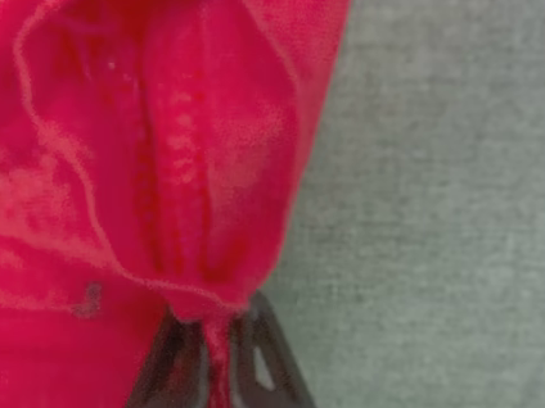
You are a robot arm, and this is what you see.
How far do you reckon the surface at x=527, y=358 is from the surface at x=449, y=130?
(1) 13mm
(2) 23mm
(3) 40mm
3
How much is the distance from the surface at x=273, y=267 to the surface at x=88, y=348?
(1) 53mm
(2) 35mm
2
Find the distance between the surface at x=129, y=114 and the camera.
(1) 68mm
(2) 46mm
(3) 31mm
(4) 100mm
4
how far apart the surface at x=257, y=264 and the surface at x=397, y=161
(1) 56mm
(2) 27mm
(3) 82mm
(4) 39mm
2
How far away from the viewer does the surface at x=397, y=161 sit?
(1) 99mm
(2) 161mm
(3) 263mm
1
